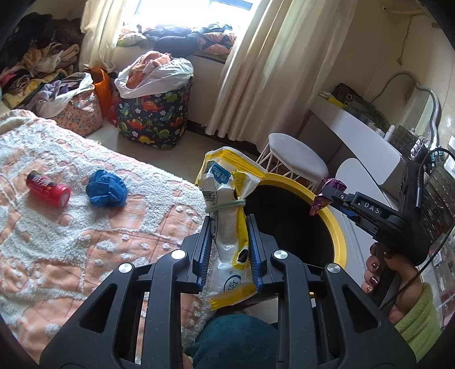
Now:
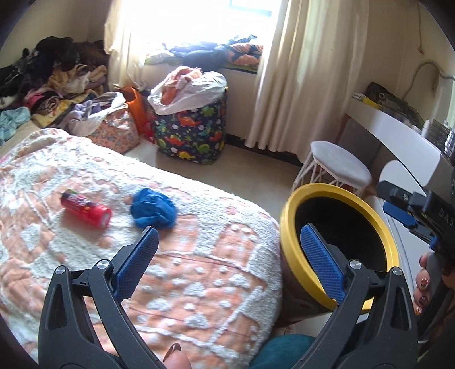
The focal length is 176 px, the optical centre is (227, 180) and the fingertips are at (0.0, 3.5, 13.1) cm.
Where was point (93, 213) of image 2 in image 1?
[54, 193]
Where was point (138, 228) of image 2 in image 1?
[92, 207]
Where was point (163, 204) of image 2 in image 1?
[115, 184]
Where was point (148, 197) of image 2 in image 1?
[102, 178]
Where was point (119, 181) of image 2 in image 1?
[78, 163]
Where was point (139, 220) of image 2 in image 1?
[93, 199]
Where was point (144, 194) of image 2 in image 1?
[99, 174]
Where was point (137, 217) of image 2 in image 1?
[91, 196]
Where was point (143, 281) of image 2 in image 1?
[96, 255]
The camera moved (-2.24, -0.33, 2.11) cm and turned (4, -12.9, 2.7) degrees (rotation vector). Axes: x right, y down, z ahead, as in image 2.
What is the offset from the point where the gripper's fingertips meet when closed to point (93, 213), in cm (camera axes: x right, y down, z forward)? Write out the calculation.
Same point in image 1: (54, 193)
Lens distortion: too large to triangulate
Depth ≈ 17.5 cm
Right of the camera ≈ -17.2 cm
Down from the camera ≈ 4.3 cm
Offset = (right, down, depth) - fingertips = (-17.2, 4.3, 17.5) - (0.0, 3.5, 13.1) = (-17.2, 0.8, 4.4) cm
If I closed now, would that point be between the fingertips? no
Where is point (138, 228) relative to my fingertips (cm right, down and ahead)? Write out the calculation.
Same point in image 1: (92, 207)
Lens distortion: too large to triangulate
Depth ≈ 20.4 cm
Right of the camera ≈ -11.7 cm
Down from the camera ≈ 6.3 cm
Offset = (right, down, depth) - fingertips = (-11.7, 6.3, 20.4) - (0.0, 3.5, 13.1) = (-11.7, 2.8, 7.3) cm
If I closed now, would that point be between the fingertips? no
